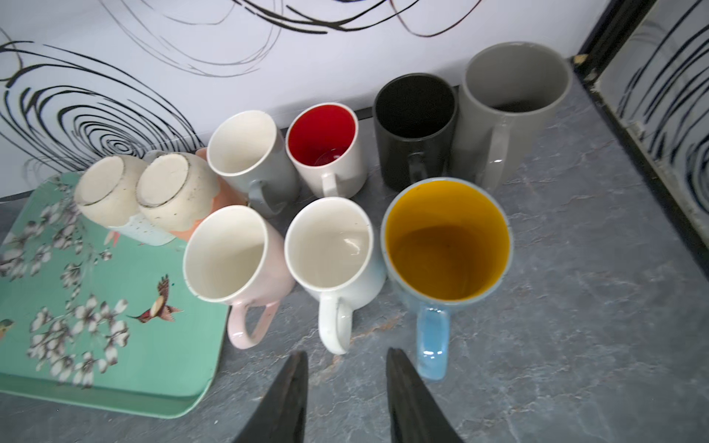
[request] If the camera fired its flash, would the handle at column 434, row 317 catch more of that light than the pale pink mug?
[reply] yes
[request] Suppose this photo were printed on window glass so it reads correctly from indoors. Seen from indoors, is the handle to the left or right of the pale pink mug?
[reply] right
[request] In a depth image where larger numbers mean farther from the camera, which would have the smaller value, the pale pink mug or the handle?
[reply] the handle
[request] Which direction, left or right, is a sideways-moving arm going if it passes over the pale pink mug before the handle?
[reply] right
